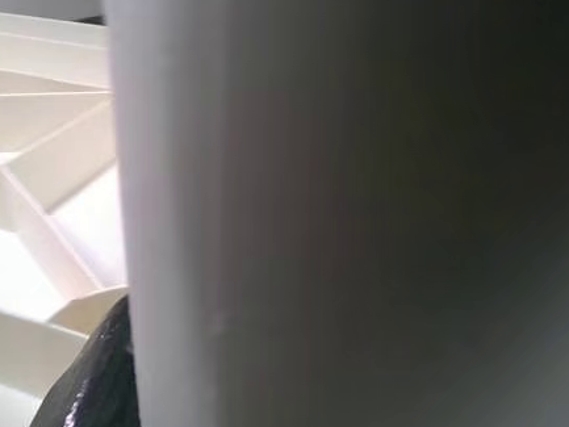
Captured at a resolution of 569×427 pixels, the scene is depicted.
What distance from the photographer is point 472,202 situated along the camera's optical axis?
4.6 centimetres

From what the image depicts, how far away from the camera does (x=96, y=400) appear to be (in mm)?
60

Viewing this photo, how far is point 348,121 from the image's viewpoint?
0.043 m

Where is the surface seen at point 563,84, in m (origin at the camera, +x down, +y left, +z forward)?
(-0.010, -0.022, 0.043)

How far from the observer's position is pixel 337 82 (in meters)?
0.043

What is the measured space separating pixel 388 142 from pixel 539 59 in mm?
13

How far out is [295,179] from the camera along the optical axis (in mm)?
45

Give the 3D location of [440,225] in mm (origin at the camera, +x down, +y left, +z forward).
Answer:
(1, -13, 46)

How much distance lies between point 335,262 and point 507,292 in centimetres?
1.6

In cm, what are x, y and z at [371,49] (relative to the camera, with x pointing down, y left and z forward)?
(-1.3, -0.7, 4.2)

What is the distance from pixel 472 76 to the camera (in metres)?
0.042

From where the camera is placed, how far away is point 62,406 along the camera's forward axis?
0.205 feet

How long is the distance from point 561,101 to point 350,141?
17 millimetres

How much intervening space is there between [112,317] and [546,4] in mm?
59

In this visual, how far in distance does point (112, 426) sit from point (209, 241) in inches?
1.04

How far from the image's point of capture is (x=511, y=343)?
0.052m

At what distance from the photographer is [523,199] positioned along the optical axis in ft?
0.153
